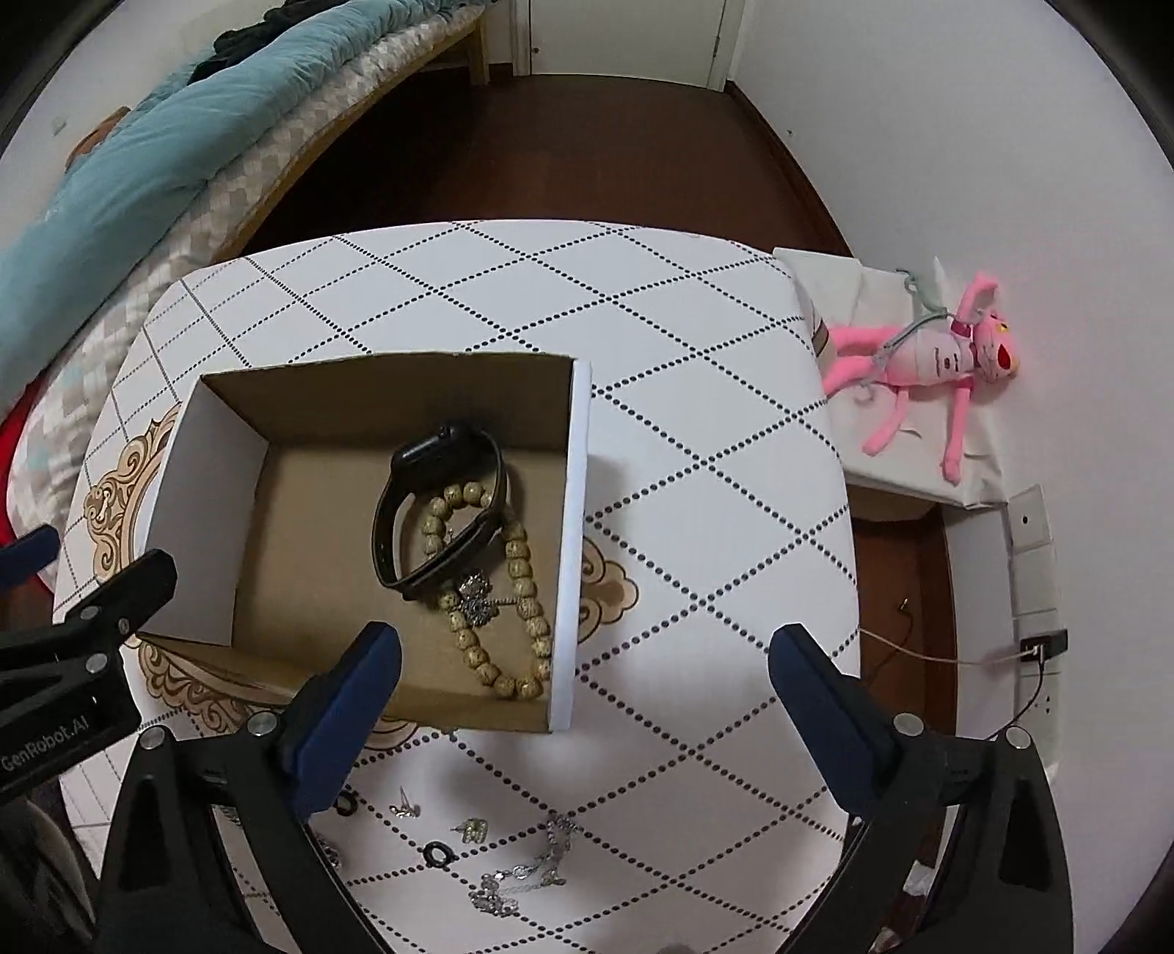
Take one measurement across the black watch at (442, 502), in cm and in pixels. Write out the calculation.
Actual span ~ 7.4 cm
Opposite edges: (415, 599), (466, 423)
Apparent span = sqrt((466 - 415)**2 + (599 - 423)**2) = 183 px
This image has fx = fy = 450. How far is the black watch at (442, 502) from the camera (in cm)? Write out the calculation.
Distance from the camera = focal length * actual span / apparent span = 450 * 7.4 / 183 = 18.2 cm
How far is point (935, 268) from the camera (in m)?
0.51
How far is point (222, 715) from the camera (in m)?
0.16
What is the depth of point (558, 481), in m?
0.20
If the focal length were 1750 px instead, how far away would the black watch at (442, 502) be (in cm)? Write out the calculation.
Distance from the camera = focal length * actual span / apparent span = 1750 * 7.4 / 183 = 70.8 cm
